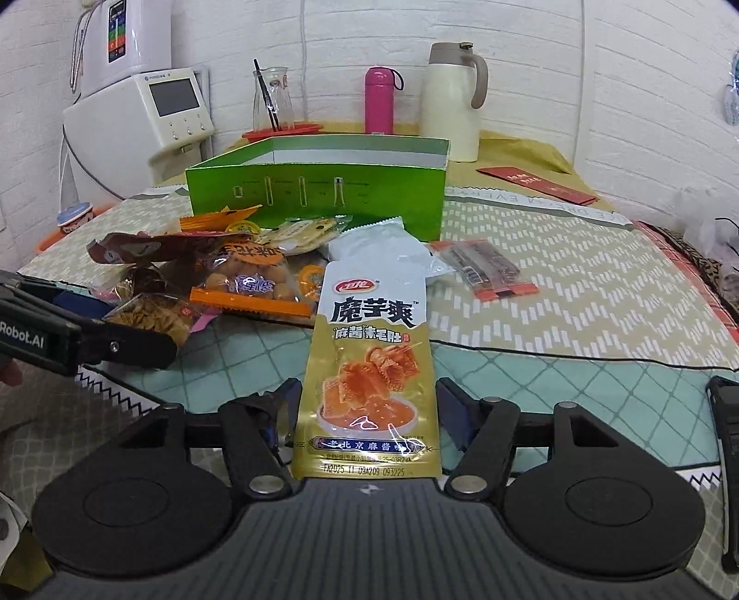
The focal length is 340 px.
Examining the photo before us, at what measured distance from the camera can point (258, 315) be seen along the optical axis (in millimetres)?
221

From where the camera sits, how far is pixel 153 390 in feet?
0.535

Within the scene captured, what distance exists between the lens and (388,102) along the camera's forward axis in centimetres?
65.7

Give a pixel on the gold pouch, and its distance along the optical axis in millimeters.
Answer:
(370, 369), 143 millimeters

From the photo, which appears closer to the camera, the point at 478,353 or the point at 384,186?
the point at 478,353

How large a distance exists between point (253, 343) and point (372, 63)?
0.748 m

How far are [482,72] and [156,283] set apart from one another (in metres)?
0.622

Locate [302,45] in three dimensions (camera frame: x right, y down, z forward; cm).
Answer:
(-16.3, -62.4, 66.2)

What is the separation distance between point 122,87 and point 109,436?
0.853 m

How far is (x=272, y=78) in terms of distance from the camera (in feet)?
2.025

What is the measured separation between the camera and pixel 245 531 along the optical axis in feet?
0.143

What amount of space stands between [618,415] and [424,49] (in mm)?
794

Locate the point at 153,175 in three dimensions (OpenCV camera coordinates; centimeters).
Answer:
(-53.1, -30.8, 68.6)

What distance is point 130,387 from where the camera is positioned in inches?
6.41

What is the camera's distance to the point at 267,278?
20.3 cm

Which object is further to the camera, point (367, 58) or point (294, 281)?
point (367, 58)

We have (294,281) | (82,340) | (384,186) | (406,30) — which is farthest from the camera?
(406,30)

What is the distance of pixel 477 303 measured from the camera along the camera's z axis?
22.9 cm
